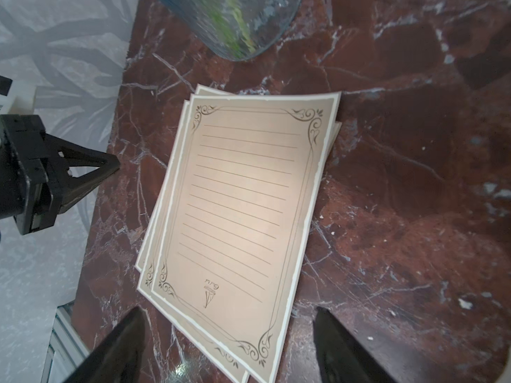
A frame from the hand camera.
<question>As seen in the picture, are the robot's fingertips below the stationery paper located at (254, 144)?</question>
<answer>Yes.</answer>
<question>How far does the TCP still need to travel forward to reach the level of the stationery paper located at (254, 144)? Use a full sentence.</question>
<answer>Moving straight along its axis, the tool tip reaches the level of the stationery paper located at (254, 144) after 18.1 centimeters.</answer>
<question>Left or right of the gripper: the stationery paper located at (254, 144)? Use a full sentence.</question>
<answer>The stationery paper located at (254, 144) is positioned to the gripper's right.</answer>
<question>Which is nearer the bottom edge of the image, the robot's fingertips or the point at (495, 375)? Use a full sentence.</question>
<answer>The point at (495, 375) is nearer the bottom of the image than the robot's fingertips.</answer>
